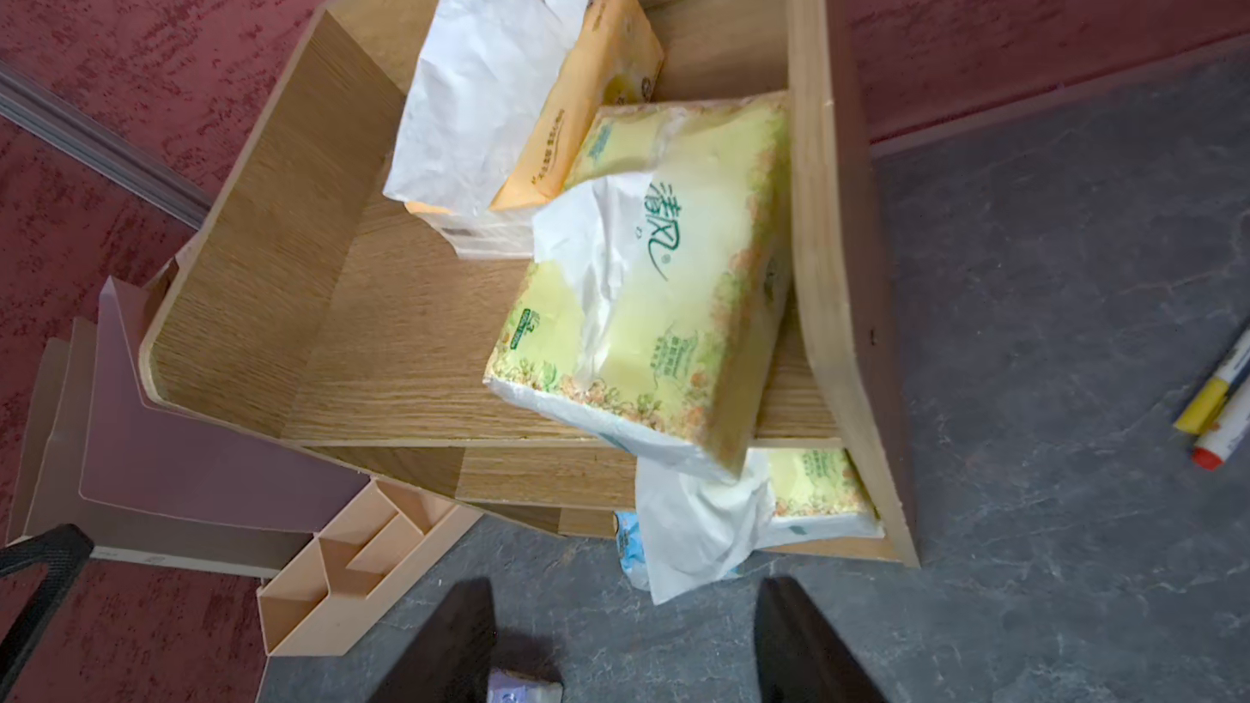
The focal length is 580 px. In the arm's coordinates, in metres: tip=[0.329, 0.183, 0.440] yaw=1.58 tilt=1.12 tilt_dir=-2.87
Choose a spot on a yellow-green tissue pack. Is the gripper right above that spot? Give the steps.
Yellow-green tissue pack: pixel (634, 350)
Where the gripper would land: (896, 681)
Gap right in the image ≈ -0.022 m
Gap up in the image ≈ 0.076 m
Image right, in the arm's axes = (cos(yaw), sin(yaw)) = (cos(1.58), sin(1.58)) = (-0.009, 1.000)
Image up, in the arm's axes = (-sin(yaw), cos(yaw)) = (-1.000, -0.009)
Move = gap right × image right + gap up × image up = -0.022 × (-0.009, 1.000) + 0.076 × (-1.000, -0.009) = (-0.076, -0.023) m
Goal = tip + move = (0.329, 0.183) + (-0.076, -0.023) = (0.253, 0.160) m
Distance to move = √((-0.076)² + (-0.023)²) = 0.079 m
Lined up (within 0.02 m)? 0.079 ≥ 0.02, so no
